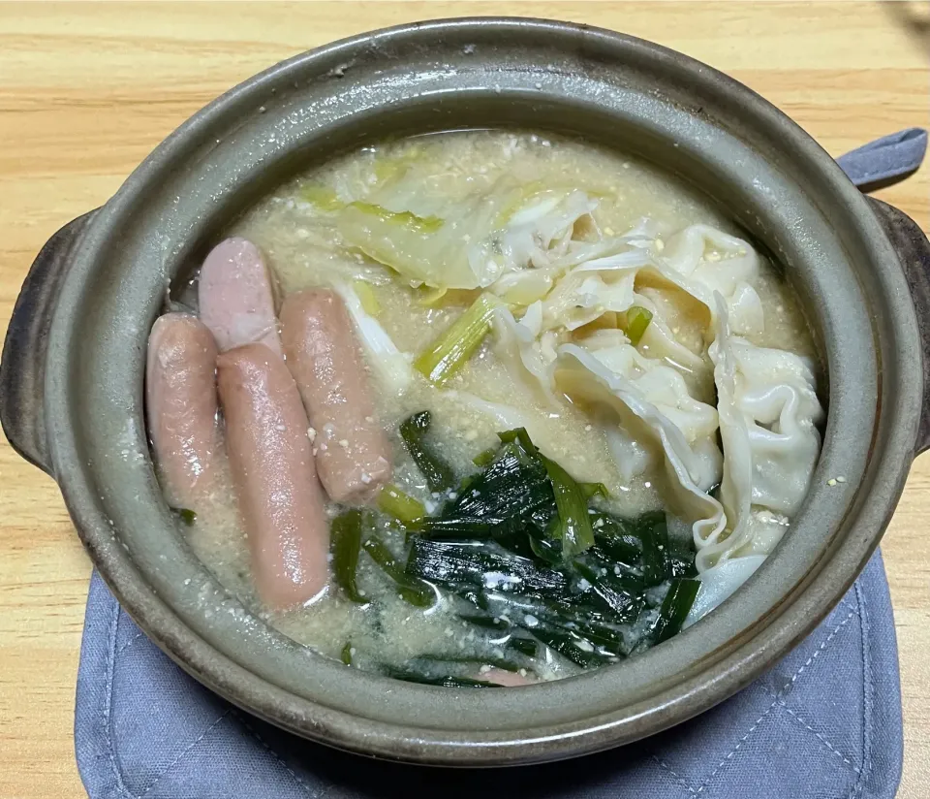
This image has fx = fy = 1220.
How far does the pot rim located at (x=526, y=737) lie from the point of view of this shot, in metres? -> About 0.282 metres from the camera.
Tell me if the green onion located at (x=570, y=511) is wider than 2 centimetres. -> no
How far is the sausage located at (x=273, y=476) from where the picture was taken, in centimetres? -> It's about 34.3 centimetres away.
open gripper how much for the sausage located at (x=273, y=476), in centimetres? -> Something like 2.2 centimetres.
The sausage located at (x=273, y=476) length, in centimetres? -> Estimated 7.5 centimetres.
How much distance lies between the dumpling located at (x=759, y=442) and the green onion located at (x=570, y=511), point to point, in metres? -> Close to 0.059 metres.
